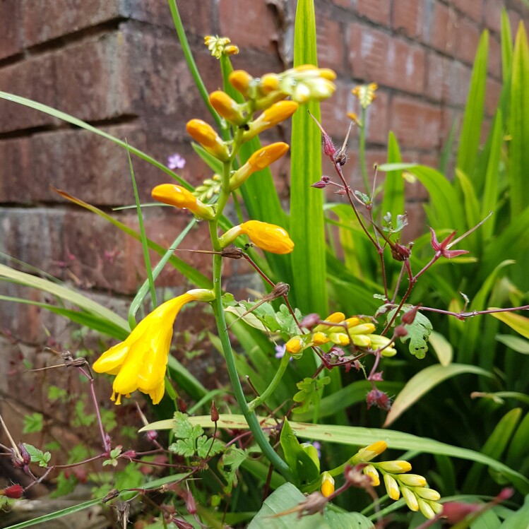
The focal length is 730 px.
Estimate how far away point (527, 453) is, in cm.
59.3
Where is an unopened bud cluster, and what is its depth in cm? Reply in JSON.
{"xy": [342, 336], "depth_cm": 37.2}
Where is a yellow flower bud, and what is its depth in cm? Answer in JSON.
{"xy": [182, 200], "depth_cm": 35.1}
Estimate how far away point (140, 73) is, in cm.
66.4
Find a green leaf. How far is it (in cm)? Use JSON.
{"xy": [473, 111], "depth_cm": 87.2}
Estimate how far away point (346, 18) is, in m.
0.93
